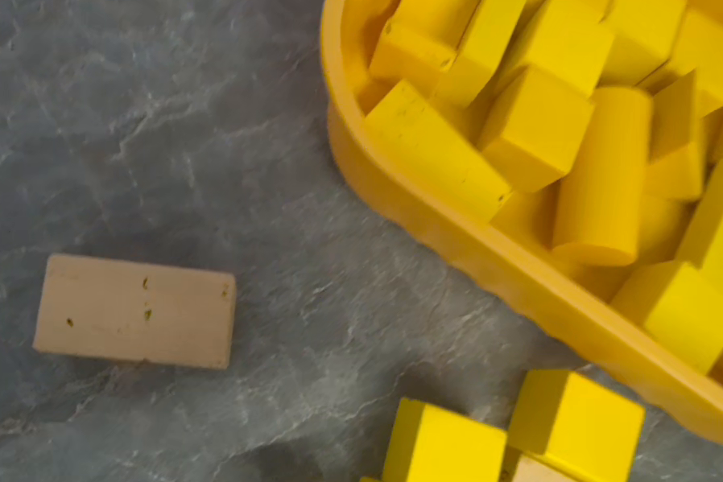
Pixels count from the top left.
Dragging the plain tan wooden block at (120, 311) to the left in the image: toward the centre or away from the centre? away from the centre
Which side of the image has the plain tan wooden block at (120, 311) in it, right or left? left
